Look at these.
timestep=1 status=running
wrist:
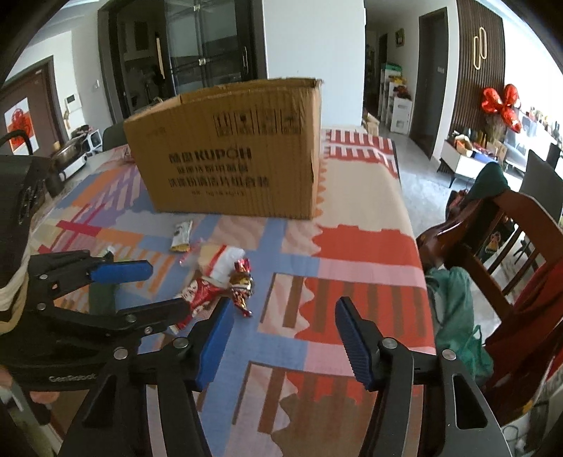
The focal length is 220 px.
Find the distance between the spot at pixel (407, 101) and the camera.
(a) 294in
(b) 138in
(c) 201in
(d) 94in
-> d
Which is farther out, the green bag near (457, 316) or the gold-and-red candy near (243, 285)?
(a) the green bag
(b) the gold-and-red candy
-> a
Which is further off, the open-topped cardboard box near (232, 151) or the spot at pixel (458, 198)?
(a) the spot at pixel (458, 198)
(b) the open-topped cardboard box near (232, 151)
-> a
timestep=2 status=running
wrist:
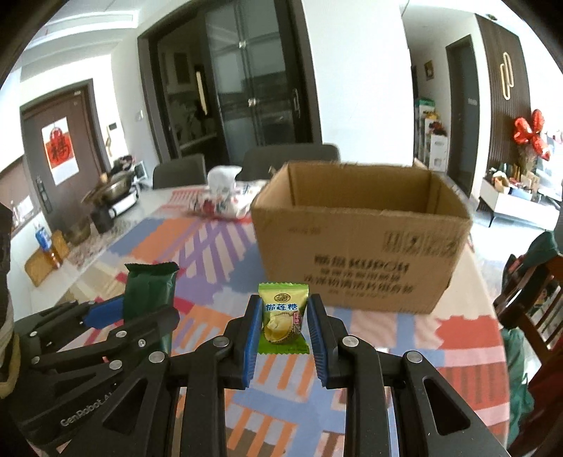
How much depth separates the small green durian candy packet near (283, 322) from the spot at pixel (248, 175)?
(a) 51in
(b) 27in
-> b
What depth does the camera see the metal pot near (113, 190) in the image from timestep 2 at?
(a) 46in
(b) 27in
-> b
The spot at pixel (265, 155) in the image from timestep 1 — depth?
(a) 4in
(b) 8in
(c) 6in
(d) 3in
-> b
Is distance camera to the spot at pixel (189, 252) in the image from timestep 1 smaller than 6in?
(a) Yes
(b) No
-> b
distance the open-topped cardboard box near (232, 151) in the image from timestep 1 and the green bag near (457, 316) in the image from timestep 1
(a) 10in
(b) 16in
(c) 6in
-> b
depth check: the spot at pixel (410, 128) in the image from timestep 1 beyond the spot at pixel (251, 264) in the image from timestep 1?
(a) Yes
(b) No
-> a
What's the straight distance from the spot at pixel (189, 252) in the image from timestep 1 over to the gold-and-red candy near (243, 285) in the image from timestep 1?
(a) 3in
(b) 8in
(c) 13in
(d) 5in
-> a
